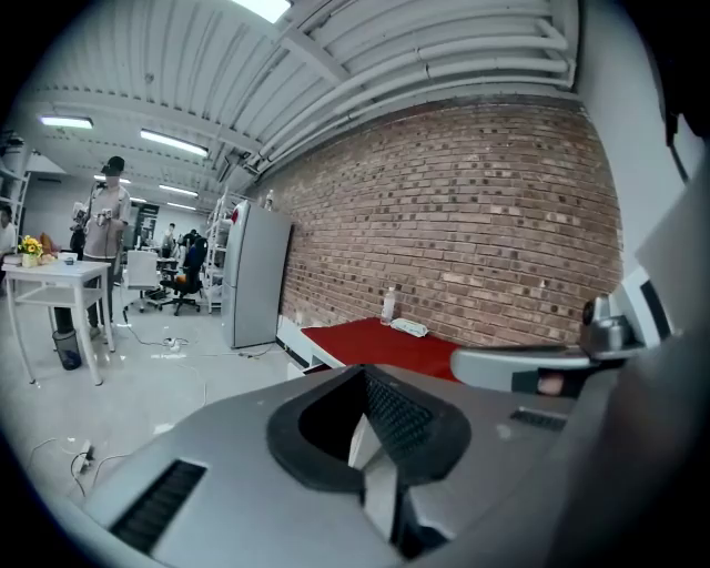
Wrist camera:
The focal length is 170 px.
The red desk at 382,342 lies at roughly 0.69 metres from the camera.
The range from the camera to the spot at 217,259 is 2.39 metres.
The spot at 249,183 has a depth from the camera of 2.87 metres.
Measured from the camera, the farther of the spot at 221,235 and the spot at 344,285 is the spot at 221,235.
